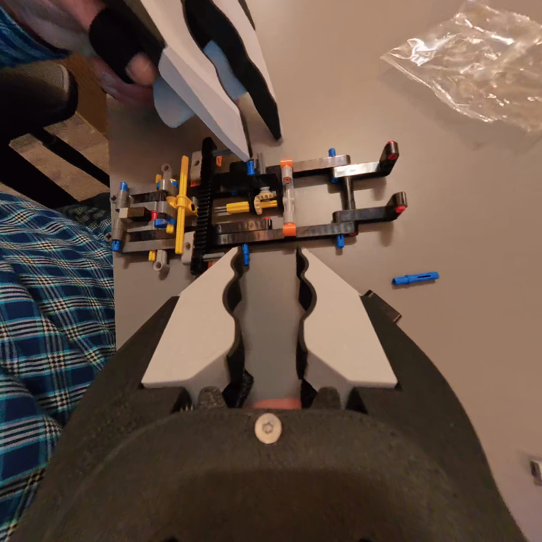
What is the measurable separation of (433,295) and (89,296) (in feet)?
0.785

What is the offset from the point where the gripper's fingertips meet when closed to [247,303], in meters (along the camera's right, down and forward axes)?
(-0.016, 0.037, 0.003)

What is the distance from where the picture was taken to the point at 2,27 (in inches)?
6.24

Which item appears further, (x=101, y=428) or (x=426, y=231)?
(x=426, y=231)

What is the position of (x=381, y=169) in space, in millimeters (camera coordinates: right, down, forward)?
(73, -66, 149)

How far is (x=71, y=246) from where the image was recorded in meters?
0.197

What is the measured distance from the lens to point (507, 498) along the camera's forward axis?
4.25 inches

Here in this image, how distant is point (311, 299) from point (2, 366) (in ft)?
0.514

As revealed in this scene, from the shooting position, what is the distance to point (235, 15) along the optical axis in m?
0.144

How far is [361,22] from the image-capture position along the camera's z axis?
0.192 meters

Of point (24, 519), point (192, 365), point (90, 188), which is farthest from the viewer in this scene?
point (90, 188)

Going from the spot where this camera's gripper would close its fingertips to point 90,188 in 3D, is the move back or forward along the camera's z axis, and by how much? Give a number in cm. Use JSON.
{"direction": "forward", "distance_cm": 105.6}

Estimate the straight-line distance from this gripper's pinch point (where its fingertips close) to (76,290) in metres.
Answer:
0.150

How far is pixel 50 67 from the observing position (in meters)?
0.242

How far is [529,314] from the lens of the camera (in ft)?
0.404

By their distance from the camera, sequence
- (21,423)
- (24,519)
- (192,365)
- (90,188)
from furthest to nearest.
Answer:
(90,188) > (21,423) > (192,365) > (24,519)

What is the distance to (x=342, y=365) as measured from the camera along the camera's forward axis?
0.067 m

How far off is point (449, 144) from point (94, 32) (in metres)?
0.223

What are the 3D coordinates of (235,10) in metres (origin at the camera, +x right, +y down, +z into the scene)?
(-0.023, -0.166, 0.145)

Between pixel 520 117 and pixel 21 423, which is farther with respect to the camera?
pixel 520 117

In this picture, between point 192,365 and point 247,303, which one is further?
point 247,303

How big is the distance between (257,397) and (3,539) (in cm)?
11.7

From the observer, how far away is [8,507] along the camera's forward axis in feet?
0.315

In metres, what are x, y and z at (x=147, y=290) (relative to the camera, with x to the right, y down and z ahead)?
(-0.093, 0.014, 0.172)

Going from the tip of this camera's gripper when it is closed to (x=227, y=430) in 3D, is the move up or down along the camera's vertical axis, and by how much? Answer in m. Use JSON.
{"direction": "down", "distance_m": 0.049}

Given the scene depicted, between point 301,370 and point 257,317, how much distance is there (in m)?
0.075

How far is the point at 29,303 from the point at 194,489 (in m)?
0.162
